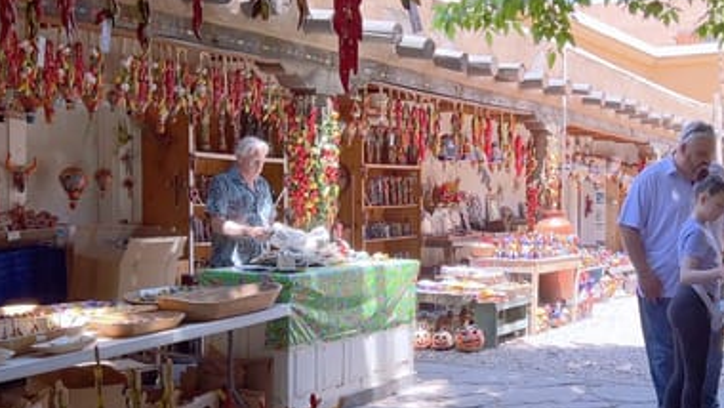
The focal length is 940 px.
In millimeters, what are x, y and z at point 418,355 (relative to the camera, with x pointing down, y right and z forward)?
(1343, 499, 8254)

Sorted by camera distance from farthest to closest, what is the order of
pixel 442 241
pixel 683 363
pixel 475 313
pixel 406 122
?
pixel 442 241
pixel 406 122
pixel 475 313
pixel 683 363

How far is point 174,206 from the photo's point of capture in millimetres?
9561

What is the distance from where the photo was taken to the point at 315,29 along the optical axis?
278 inches

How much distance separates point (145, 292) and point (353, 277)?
146 cm

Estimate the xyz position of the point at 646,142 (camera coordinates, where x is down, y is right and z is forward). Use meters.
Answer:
(-1.12, 5.13, 16.56)

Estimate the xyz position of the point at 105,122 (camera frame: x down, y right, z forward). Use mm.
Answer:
(-817, -2586, 9811)

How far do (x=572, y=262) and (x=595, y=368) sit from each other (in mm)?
2653

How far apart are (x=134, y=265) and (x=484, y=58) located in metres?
3.86

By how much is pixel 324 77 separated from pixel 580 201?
11.7 meters

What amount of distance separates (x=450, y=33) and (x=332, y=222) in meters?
2.22

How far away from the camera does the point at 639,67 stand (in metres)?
22.6

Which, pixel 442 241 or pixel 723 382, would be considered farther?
pixel 442 241

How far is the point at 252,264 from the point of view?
603 centimetres

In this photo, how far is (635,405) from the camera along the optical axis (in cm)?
611

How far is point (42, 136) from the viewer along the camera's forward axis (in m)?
9.29

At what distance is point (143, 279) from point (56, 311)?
3443 millimetres

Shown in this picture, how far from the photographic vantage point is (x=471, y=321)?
28.0ft

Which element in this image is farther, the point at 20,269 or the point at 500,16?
the point at 20,269

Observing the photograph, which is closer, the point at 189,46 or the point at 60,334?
the point at 60,334

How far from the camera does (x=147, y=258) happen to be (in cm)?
817

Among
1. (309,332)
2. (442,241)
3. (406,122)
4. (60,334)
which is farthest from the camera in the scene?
(442,241)

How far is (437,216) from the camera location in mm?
12757
